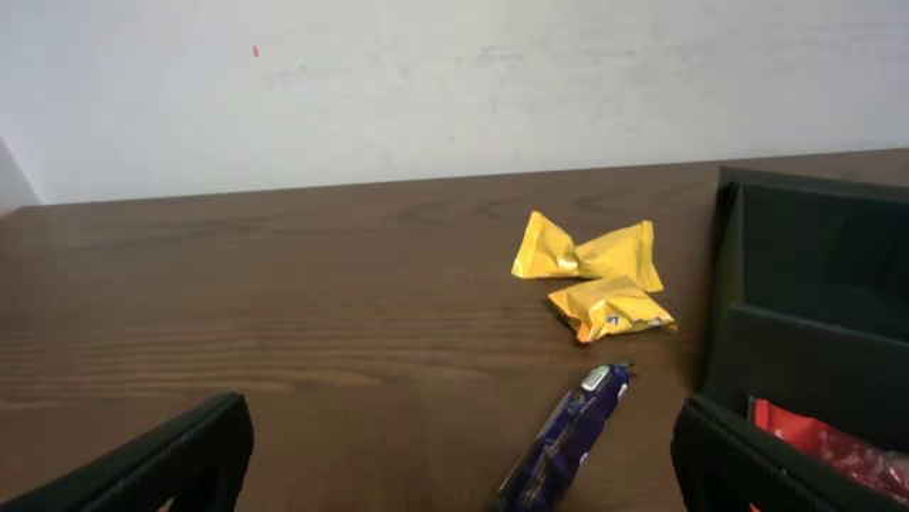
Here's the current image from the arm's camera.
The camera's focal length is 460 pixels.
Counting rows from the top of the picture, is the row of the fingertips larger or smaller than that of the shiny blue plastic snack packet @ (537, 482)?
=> smaller
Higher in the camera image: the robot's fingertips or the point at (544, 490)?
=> the robot's fingertips
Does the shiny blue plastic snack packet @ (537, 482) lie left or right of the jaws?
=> right
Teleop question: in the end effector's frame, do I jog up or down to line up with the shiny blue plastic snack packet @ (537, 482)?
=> down
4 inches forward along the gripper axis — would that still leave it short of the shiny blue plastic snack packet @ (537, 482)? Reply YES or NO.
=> NO
